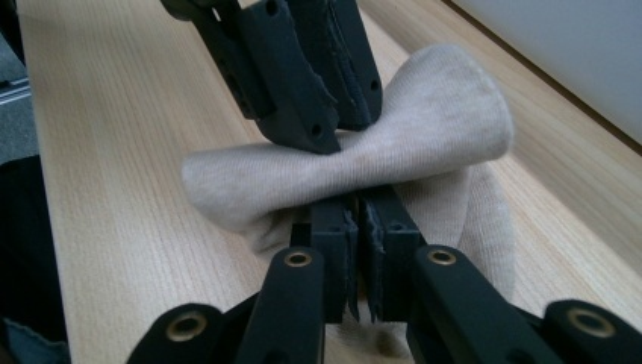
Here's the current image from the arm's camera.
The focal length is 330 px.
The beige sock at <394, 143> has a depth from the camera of 7.6 centimetres.
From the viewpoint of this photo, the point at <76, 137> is 14.6 centimetres away.
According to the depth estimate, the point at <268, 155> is 7.6 centimetres from the camera.
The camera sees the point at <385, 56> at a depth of 16.9 centimetres.
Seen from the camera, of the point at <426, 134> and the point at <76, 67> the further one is the point at <76, 67>.
